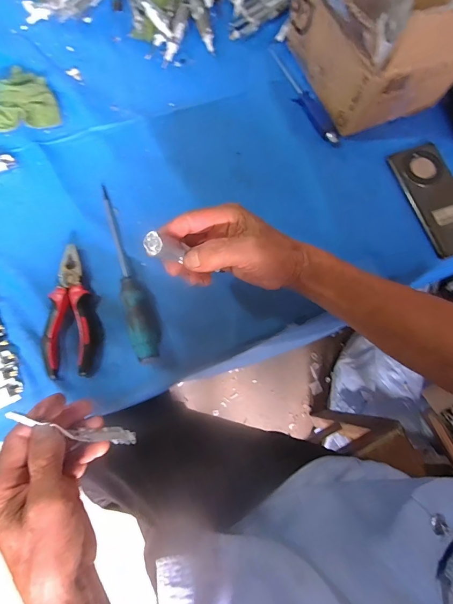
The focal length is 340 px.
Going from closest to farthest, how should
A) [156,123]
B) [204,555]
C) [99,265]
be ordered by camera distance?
[204,555], [99,265], [156,123]

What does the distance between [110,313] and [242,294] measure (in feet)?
0.539

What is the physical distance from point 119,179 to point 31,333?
22.9 centimetres

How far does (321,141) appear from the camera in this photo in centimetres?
48.5

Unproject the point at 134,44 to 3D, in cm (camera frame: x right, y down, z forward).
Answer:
(-14.0, -39.3, 52.6)

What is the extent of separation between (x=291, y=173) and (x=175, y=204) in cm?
16.6

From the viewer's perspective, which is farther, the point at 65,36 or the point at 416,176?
the point at 65,36

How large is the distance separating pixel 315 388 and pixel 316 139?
727 mm

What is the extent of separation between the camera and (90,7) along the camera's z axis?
1.771 feet

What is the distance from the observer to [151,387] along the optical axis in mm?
401

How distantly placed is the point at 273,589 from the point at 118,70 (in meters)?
0.677

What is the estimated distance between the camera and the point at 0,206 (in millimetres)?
449

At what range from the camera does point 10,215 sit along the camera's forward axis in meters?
0.447

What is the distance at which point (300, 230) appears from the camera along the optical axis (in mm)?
463

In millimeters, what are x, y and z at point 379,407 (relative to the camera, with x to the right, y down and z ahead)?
(433, 300, 975)

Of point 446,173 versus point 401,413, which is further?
point 401,413

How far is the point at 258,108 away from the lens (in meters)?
0.503

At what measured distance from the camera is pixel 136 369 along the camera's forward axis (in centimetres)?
40.6

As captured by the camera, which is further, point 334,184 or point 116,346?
point 334,184

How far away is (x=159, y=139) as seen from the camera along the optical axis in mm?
481

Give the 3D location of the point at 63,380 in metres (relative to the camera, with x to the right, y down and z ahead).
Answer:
(-0.190, 0.092, 0.402)

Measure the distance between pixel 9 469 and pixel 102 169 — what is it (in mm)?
371

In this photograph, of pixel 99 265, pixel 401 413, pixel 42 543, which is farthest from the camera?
pixel 401 413
